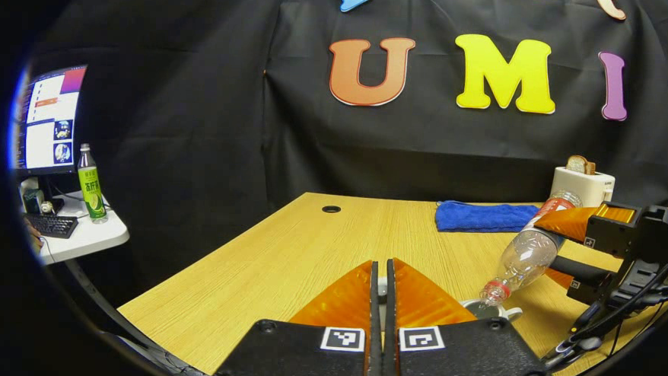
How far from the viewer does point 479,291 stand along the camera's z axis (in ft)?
0.914

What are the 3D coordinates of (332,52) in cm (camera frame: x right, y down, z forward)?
(-2.8, -53.7, 73.3)

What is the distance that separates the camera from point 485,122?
1.931 ft

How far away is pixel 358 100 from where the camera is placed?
0.729 m

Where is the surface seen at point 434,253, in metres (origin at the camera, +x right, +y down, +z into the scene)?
(0.181, 0.145, 0.413)

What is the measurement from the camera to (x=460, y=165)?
64.1cm

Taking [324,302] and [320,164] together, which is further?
[320,164]

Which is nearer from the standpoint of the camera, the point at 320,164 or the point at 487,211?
the point at 487,211

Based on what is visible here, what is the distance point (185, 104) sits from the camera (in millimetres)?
583

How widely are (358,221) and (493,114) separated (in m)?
0.534

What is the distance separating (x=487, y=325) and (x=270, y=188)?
34.70 inches

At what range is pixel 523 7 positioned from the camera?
0.397m

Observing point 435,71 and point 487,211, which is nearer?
point 487,211

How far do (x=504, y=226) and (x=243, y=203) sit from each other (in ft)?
2.637

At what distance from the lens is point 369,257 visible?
0.410 meters

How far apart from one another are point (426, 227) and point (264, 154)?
623 millimetres

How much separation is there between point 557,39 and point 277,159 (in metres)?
1.141

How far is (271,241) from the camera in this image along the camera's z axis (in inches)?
18.03

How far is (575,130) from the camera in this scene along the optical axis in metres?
0.441

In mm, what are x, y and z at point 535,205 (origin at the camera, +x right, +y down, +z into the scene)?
(621, 86, 562)

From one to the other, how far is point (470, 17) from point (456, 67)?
24.0cm
